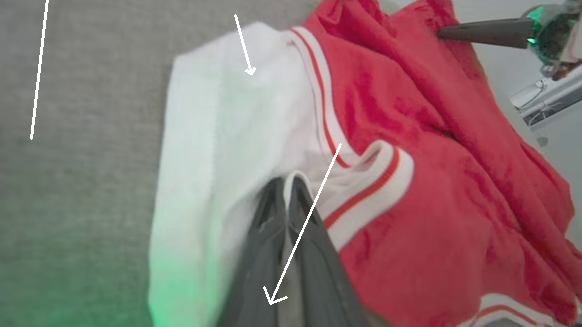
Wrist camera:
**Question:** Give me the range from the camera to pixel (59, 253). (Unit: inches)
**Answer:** 3.2

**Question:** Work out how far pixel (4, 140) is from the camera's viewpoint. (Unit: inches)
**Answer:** 3.3

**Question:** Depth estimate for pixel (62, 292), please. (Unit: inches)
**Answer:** 3.1

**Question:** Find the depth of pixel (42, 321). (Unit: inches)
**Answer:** 2.9

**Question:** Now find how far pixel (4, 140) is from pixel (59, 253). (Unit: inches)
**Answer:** 1.7

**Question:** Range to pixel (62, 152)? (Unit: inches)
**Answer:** 3.6

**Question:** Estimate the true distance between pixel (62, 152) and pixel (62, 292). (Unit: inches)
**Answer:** 1.8

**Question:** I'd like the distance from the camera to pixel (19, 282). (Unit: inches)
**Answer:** 2.9

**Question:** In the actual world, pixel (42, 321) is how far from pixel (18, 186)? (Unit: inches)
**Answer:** 1.7

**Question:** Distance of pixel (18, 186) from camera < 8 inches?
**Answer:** Yes.

